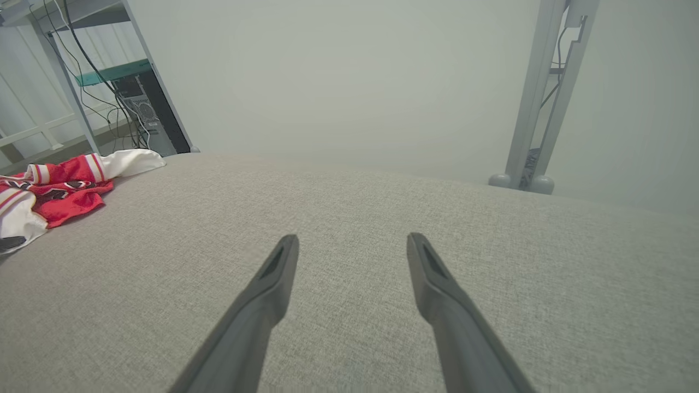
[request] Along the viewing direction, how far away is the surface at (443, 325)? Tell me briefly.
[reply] That's 7.3cm.
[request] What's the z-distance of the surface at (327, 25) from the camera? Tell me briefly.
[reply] 52.8cm.
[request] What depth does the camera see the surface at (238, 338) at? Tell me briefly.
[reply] The surface at (238, 338) sits about 6.5cm away.
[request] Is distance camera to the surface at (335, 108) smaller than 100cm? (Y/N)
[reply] Y
